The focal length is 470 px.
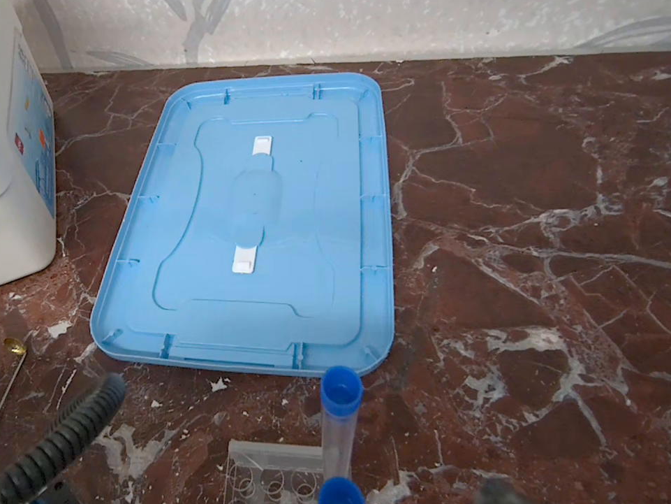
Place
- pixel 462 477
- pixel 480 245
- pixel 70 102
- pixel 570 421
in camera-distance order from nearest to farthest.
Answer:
pixel 462 477 < pixel 570 421 < pixel 480 245 < pixel 70 102

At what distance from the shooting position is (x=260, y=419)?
1.128 feet

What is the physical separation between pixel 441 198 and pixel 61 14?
1.825 feet

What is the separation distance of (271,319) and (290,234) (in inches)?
3.25

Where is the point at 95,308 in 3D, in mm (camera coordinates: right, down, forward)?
(-205, 46, 370)

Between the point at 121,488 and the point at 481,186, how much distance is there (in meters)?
0.38

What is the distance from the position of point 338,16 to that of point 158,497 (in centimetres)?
52.5

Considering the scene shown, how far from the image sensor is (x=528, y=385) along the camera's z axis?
1.196 feet

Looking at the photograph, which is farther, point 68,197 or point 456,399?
point 68,197

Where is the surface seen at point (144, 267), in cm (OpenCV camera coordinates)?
(-17.7, 1.4, 40.8)

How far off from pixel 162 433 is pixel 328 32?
483 mm

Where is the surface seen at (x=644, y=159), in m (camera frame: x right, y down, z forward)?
(0.261, -0.078, 0.484)

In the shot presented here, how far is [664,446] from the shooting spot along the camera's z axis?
0.35 m

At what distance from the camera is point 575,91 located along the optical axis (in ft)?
1.77

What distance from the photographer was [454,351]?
37.7cm

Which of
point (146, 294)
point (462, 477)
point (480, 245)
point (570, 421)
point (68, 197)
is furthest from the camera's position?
point (68, 197)

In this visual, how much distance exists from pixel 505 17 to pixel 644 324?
35.9 centimetres

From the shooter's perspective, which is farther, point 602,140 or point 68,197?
point 602,140

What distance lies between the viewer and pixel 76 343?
371 millimetres

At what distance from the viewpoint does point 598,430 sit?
13.78 inches

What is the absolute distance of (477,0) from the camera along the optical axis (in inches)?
22.60

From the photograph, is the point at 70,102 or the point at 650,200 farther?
the point at 70,102

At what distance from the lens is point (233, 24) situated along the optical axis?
595mm
